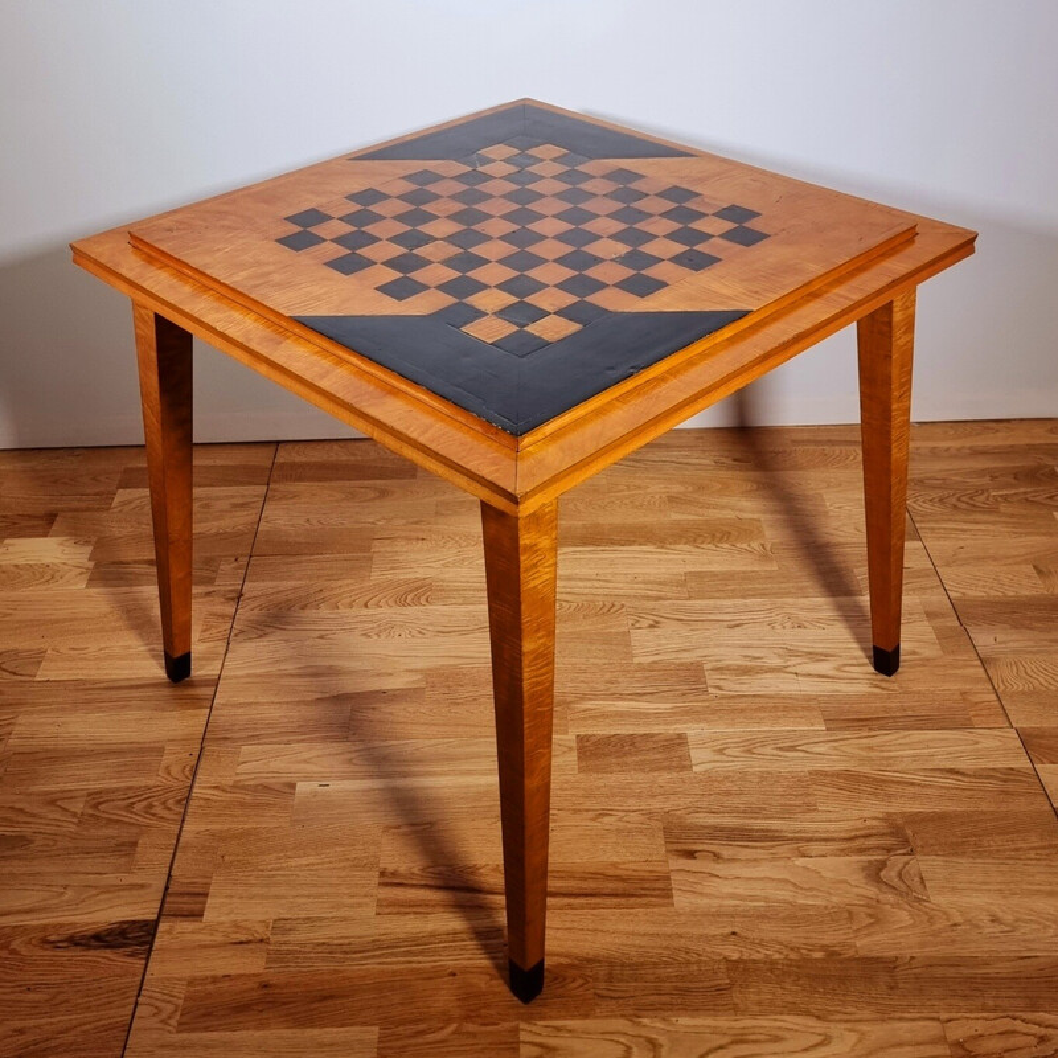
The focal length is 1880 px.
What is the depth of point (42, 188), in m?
3.057
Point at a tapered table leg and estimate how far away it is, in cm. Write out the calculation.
Location: (521, 717)
Edge pixels: (521, 519), (529, 999)
Size in the image = √((529 - 521)² + (999 - 519)²) = 480 px
Actual size ≈ 53.2 cm
Distance from the camera = focal length × actual size / size in the image = 1880 × 53.2 / 480 = 208.4 cm
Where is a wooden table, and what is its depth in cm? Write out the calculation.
Location: (523, 352)
Edge pixels: (139, 359), (906, 345)
Size in the image = √((906 - 139)² + (359 - 345)²) = 767 px
Actual size ≈ 90.9 cm
Distance from the camera = focal length × actual size / size in the image = 1880 × 90.9 / 767 = 222.8 cm
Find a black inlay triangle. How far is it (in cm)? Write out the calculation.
Location: (512, 373)
Edge pixels: (298, 322), (746, 314)
Size in the image = √((746 - 298)² + (322 - 314)²) = 448 px
Actual size ≈ 48.9 cm
Distance from the camera = focal length × actual size / size in the image = 1880 × 48.9 / 448 = 205.2 cm
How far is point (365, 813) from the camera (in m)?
2.514
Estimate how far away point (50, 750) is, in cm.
262.2
